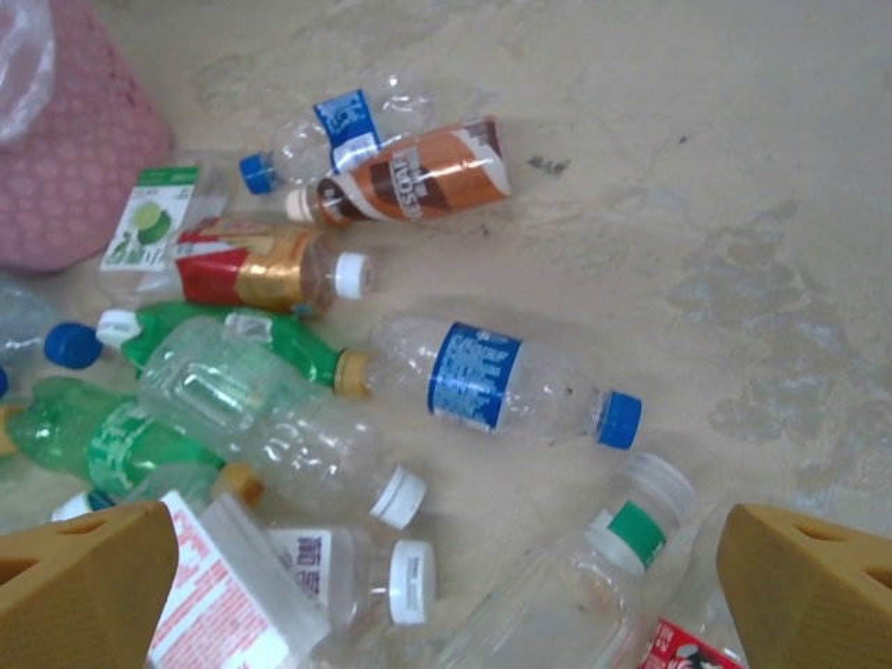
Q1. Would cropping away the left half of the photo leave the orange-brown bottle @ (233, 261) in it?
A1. No

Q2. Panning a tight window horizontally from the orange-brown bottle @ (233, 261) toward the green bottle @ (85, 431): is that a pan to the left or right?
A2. Left

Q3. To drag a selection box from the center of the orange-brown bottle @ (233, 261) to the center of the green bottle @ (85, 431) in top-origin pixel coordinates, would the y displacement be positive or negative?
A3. Positive

